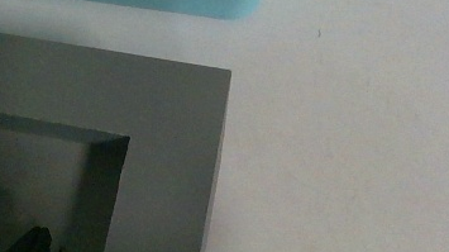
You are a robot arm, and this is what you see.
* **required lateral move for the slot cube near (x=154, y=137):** left
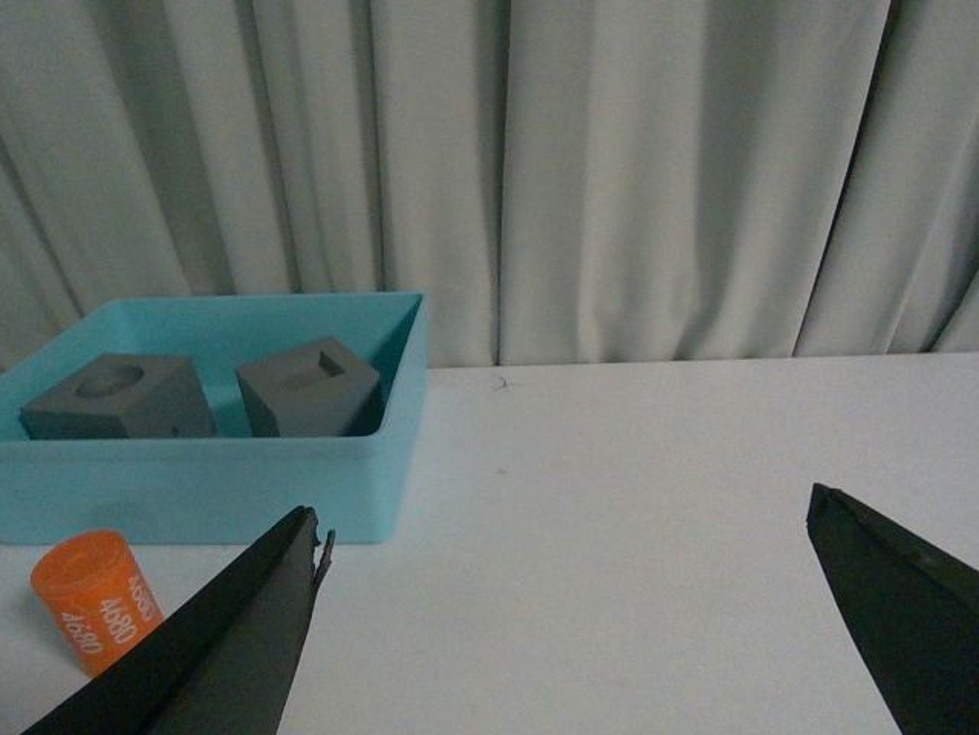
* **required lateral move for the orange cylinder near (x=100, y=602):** left
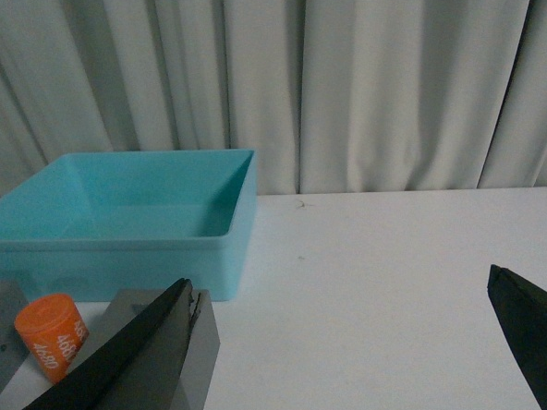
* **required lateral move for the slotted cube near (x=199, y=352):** left
